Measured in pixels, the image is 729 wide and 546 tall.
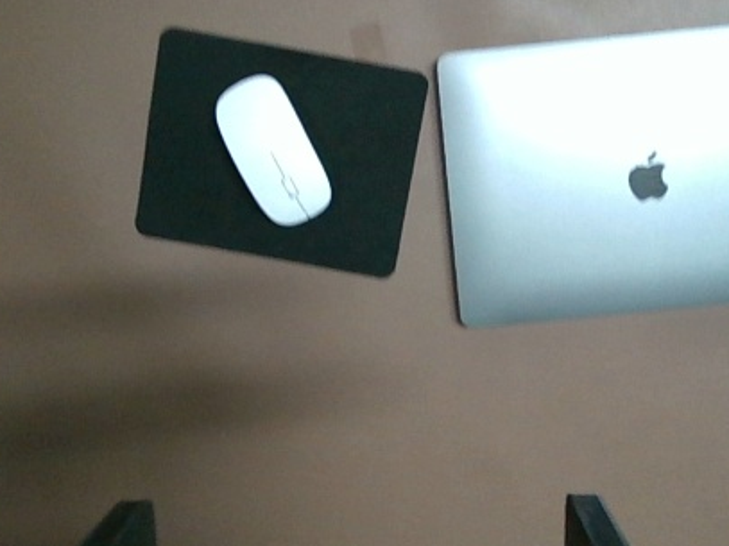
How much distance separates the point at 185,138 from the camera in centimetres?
53.9

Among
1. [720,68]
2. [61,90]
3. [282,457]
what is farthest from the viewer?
[282,457]

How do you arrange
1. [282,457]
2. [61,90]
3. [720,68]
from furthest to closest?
[282,457]
[61,90]
[720,68]

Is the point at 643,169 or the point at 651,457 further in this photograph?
the point at 651,457

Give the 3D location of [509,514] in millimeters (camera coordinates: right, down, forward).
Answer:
(122, 202, 578)

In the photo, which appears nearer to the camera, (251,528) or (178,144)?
(178,144)

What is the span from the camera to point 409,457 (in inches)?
22.65

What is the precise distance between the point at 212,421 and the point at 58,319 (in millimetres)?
148

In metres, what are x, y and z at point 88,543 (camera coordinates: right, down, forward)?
(-0.051, 0.051, 0.134)

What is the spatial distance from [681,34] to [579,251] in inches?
7.02

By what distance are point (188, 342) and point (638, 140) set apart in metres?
0.386

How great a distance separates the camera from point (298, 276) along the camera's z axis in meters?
0.554

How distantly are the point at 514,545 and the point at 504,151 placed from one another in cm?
32.9

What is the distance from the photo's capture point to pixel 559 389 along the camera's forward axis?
1.822ft

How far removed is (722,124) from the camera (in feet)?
1.653

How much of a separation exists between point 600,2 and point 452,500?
0.412 metres

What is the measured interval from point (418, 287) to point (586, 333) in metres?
0.140

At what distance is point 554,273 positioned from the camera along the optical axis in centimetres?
53.4

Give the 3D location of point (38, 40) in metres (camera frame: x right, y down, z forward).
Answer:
(-0.246, -0.177, 0.533)

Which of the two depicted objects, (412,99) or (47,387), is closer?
(412,99)

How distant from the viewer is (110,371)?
579mm

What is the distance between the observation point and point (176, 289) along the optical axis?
22.15 inches

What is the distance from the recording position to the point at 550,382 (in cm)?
55.5
